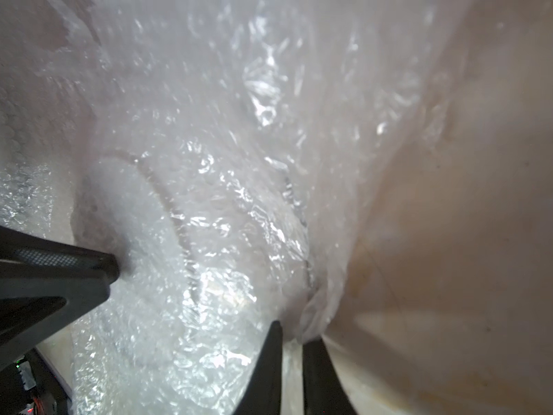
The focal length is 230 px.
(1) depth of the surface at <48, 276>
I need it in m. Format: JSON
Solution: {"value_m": 0.112}
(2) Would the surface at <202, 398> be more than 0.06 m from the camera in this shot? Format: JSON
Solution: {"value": true}
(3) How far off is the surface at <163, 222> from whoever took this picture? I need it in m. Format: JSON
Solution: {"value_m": 0.116}
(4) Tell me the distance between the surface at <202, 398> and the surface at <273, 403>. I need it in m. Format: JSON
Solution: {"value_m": 0.096}
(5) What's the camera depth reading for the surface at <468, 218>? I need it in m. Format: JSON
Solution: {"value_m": 0.067}
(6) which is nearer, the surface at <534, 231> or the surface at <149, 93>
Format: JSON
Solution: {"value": "surface at <534, 231>"}
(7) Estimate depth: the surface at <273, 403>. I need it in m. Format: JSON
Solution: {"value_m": 0.062}
